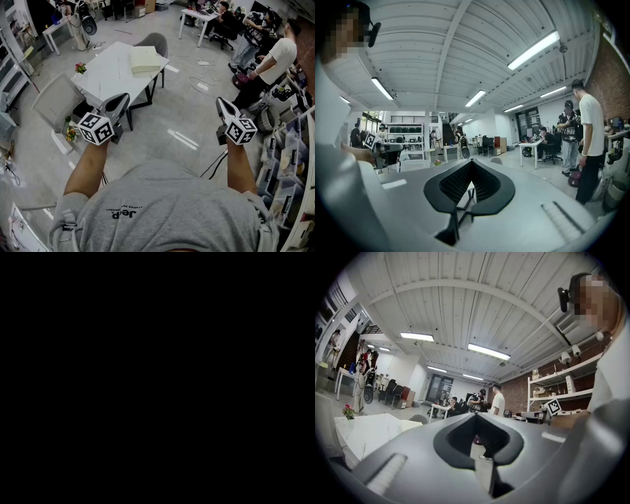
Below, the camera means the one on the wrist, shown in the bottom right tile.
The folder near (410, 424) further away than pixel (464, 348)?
No.

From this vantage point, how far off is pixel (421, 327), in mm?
Roughly 1816 millimeters from the viewpoint.

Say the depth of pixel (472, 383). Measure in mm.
It's about 5193 millimeters away.

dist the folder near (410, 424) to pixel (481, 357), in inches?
About 105.8 inches, straight-line.

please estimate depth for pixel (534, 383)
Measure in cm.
Close to 160.5 centimeters.

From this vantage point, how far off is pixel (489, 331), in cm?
About 169.5 centimeters.

